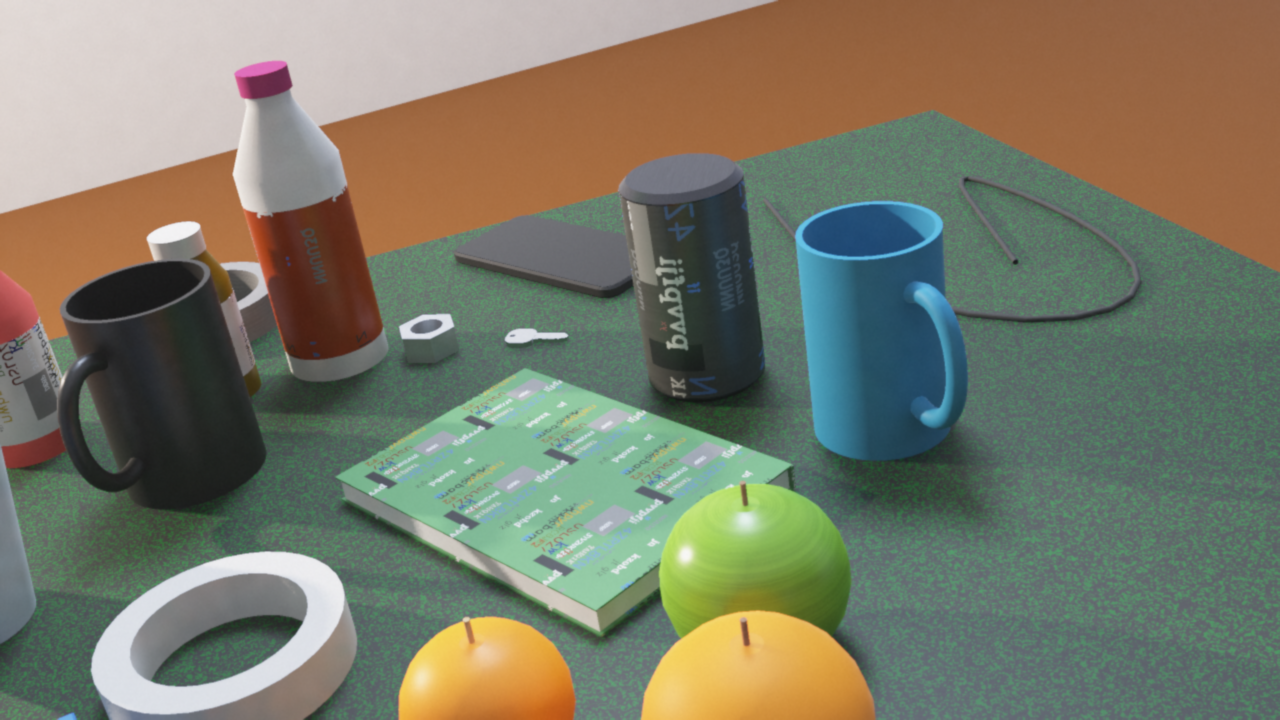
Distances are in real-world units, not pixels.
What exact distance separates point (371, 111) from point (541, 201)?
1141mm

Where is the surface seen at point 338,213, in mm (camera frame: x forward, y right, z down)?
(810, -176, -86)

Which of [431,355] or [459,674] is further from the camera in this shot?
[431,355]

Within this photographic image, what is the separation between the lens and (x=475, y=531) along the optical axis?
0.648m

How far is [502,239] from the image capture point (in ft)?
3.237

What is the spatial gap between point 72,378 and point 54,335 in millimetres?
2551

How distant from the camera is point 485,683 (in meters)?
0.488

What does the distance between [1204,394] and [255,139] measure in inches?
20.78

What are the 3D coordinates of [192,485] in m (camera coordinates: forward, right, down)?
(0.730, -0.236, 0.066)

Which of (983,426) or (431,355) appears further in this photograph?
(431,355)

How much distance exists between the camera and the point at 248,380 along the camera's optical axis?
32.94 inches

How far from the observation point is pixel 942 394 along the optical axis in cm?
67.7

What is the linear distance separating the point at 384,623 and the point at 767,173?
0.546 metres

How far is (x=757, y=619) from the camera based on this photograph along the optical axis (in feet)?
1.545

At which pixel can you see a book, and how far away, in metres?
[554, 492], 0.669 metres

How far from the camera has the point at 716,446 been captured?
685 millimetres

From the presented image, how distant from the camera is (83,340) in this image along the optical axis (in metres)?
0.694

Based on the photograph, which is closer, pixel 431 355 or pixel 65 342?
pixel 431 355

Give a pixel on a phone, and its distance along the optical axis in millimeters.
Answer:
[553,255], 947 millimeters
